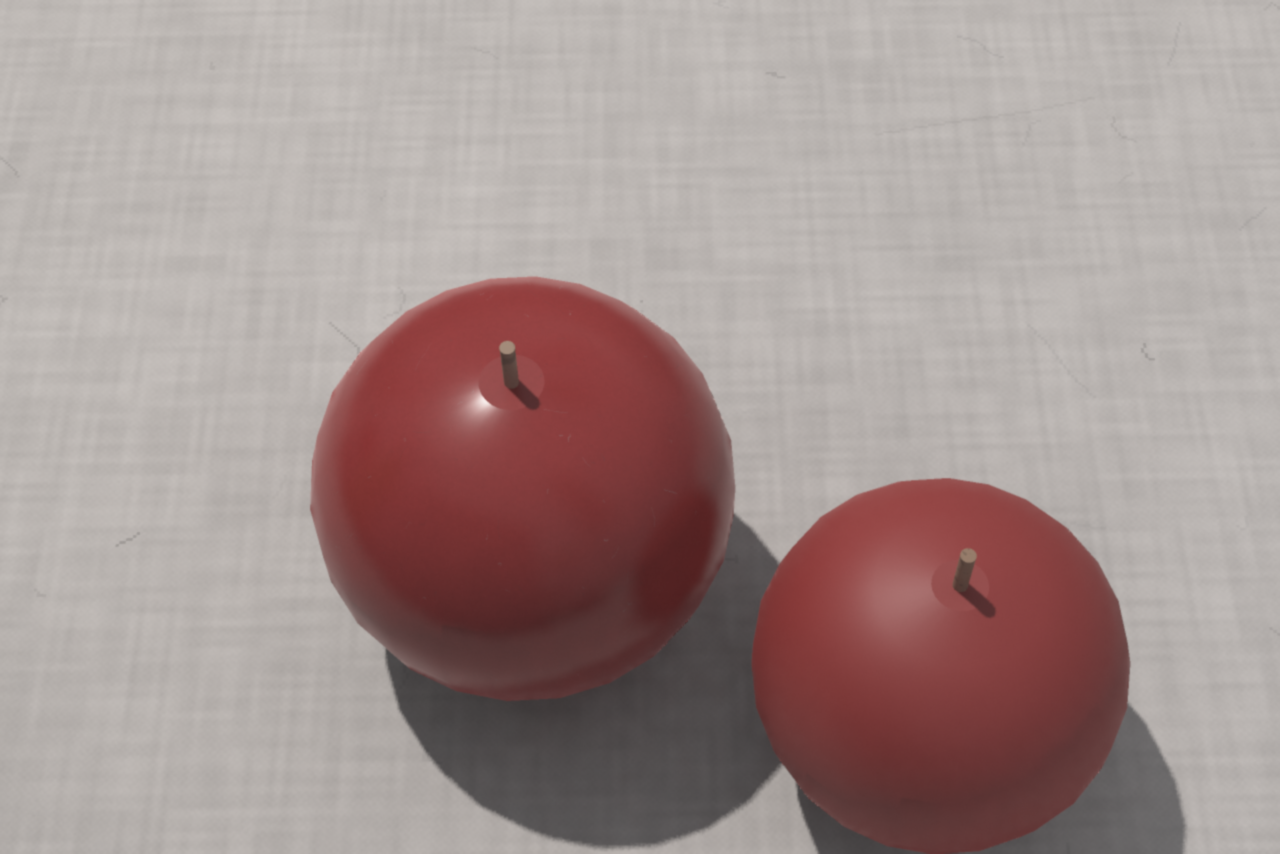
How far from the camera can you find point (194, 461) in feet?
1.31

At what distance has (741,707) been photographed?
1.215ft

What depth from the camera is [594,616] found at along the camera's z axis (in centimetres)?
32.6

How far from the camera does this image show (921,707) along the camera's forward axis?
0.31 metres

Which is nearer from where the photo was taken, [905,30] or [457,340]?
[457,340]

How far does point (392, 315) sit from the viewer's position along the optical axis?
0.42 metres

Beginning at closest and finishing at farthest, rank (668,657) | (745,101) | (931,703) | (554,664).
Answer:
(931,703), (554,664), (668,657), (745,101)

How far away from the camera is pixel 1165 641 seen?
0.38 metres

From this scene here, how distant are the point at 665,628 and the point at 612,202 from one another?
125 mm

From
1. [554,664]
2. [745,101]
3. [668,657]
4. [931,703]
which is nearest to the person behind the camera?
[931,703]

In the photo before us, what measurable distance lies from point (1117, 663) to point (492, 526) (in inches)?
4.12

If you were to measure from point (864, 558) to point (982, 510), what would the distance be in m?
0.02

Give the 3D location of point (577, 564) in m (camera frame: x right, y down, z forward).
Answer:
(-0.010, 0.022, 0.321)

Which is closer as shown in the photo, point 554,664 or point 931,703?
point 931,703

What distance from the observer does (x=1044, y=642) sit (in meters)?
0.32

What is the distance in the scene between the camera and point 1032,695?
0.31 metres

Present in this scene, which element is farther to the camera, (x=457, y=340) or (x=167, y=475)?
(x=167, y=475)

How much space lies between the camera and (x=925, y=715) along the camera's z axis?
31.2 cm

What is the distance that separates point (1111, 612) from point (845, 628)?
0.05m

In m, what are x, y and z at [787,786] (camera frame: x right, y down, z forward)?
(0.027, 0.066, 0.362)

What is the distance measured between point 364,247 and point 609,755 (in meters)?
0.13

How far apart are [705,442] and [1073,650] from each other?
2.75 inches

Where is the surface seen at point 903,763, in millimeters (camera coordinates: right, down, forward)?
(42, 53, 315)
